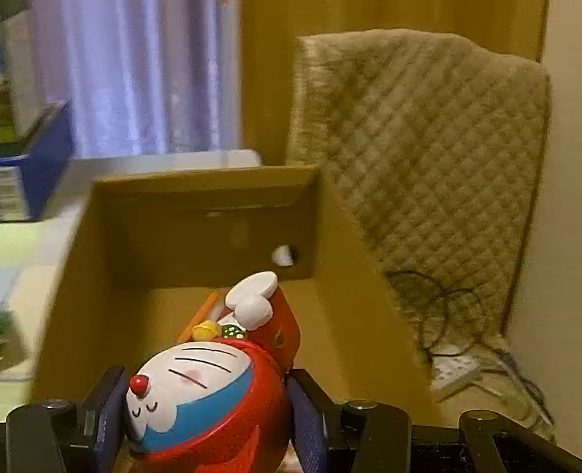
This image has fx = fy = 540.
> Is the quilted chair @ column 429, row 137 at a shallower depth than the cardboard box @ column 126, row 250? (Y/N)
N
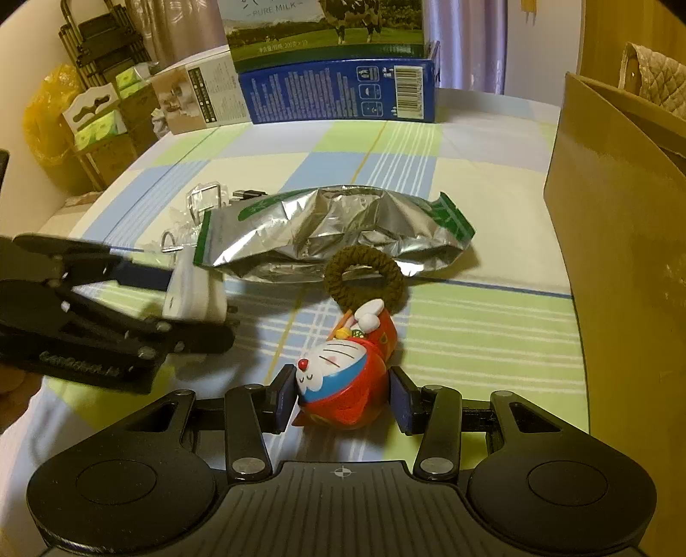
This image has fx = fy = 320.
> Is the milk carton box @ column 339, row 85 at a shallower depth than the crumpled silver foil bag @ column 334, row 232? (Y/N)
N
